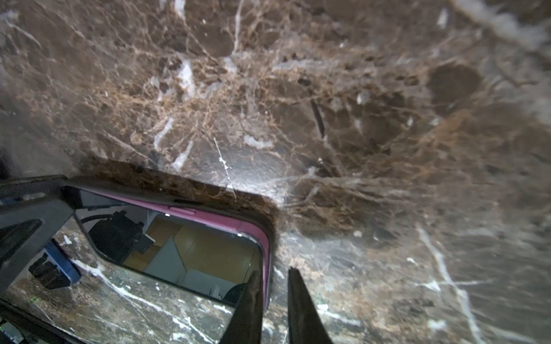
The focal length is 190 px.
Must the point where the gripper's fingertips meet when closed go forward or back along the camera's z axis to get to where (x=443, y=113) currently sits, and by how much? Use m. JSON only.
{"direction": "back", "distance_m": 0.020}

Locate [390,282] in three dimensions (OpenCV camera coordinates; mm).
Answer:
(63, 57, 105)

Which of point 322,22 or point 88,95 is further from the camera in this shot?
point 88,95

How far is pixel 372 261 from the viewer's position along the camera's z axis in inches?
4.09

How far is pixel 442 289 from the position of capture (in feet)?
0.324

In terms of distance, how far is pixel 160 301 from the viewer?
175 mm

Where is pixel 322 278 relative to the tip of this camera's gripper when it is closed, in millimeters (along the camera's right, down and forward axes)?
(30, 11, 22)

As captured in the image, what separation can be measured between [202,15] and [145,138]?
0.073m

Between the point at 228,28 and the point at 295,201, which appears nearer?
the point at 228,28

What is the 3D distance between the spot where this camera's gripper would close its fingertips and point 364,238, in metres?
0.051

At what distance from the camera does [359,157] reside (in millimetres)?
88

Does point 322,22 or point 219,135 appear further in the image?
point 219,135

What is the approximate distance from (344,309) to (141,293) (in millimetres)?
180

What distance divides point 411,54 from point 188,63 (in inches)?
3.77

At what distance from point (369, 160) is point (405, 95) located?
0.027m

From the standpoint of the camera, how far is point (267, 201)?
0.356 ft

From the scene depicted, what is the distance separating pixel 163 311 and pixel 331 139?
8.27 inches

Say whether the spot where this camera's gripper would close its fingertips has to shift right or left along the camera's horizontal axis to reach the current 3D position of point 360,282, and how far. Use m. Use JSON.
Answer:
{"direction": "right", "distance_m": 0.050}

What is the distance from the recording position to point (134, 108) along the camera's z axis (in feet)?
0.366

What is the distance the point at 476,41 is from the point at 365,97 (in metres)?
0.036

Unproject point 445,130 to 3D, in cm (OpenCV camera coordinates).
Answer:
(6.7, -1.5, 7.6)

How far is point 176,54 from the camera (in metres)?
0.094

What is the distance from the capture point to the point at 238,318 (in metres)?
0.064

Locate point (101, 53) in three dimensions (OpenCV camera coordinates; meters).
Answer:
(-0.095, -0.060, 0.105)

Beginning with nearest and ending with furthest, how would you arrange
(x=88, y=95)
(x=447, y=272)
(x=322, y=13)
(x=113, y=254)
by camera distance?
(x=322, y=13), (x=447, y=272), (x=88, y=95), (x=113, y=254)

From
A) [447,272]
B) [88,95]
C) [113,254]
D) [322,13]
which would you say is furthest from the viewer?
[113,254]

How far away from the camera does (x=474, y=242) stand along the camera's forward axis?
8.7 cm
